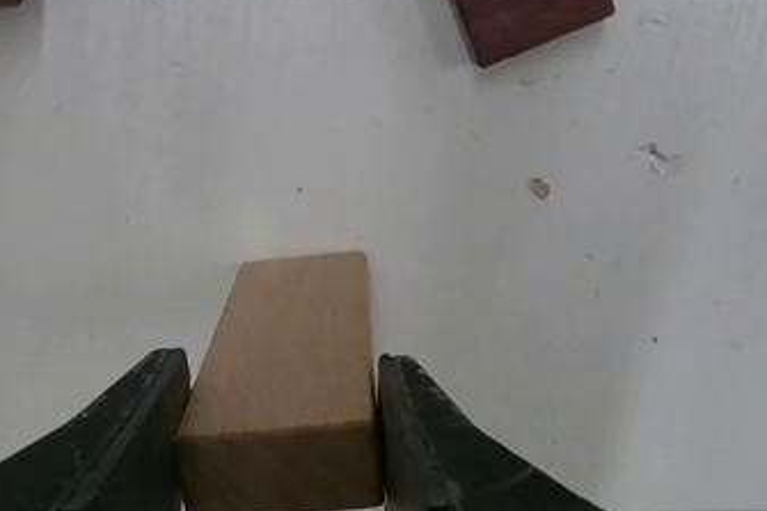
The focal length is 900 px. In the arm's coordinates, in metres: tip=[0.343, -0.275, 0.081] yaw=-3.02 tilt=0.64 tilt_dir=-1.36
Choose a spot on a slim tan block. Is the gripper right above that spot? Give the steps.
Slim tan block: at (275, 438)
Spot straight below the gripper: (280, 371)
Offset right in the image ≈ 0.002 m
Offset up in the image ≈ -0.002 m
Image right, in the arm's axes = (cos(yaw), sin(yaw)) = (cos(-3.02), sin(-3.02)) = (-0.993, -0.121)
Image up, in the arm's axes = (-sin(yaw), cos(yaw)) = (0.121, -0.993)
Move = offset right · image right + offset up · image up = 0.002 · (-0.993, -0.121) + (-0.002) · (0.121, -0.993) = (-0.002, 0.002) m
Goal = tip + move = (0.343, -0.275) + (-0.002, 0.002) = (0.341, -0.273) m
Length of the move = √((-0.002)² + 0.002²) = 0.003 m
Lined up (within 0.02 m)? 0.003 < 0.02, so yes
